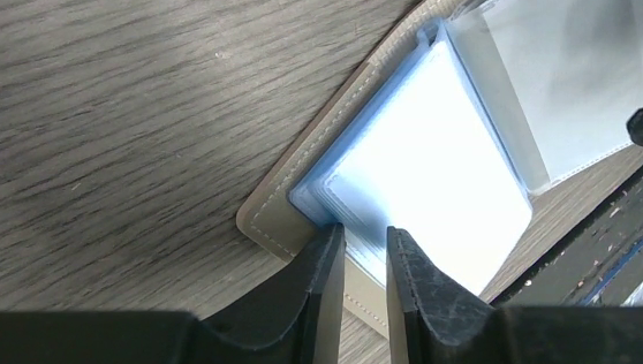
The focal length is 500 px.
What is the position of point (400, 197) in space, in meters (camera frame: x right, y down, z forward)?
(0.024, 0.005, 0.148)

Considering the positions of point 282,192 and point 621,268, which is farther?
point 621,268

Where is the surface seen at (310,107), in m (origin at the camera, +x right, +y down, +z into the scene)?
(-0.003, -0.020, 0.136)

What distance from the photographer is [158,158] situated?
0.384ft

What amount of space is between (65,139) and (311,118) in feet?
0.195

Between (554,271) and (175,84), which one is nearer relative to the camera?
(175,84)

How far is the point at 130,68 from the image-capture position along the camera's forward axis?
4.22 inches

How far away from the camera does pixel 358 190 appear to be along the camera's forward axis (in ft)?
0.458

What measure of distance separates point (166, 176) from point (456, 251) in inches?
3.98

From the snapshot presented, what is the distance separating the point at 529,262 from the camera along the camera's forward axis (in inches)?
9.60

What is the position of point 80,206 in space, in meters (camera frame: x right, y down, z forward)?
(-0.051, 0.005, 0.111)

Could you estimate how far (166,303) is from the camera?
0.131 metres

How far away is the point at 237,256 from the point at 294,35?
61mm

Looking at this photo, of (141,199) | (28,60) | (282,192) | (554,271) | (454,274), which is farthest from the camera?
(554,271)

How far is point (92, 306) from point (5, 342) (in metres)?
0.093

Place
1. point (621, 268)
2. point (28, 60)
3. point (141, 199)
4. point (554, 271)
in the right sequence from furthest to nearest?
point (621, 268)
point (554, 271)
point (141, 199)
point (28, 60)

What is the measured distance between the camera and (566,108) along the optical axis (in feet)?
0.529

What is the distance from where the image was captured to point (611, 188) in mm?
275

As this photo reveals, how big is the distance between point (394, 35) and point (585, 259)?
8.64 inches

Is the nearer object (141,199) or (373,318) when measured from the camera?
(141,199)

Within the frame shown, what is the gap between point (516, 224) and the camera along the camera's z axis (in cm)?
18.6

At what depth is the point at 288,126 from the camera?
13.4cm

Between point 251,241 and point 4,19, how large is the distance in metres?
0.075
